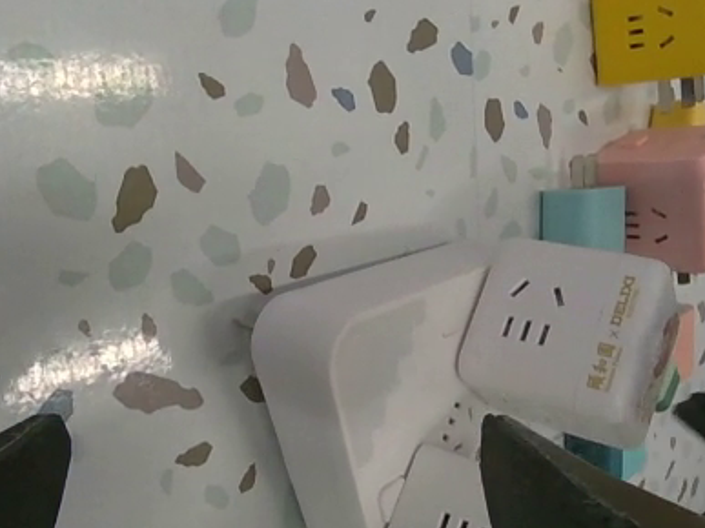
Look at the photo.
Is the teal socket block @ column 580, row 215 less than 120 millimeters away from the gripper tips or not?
No.
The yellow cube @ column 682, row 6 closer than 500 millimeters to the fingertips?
Yes.
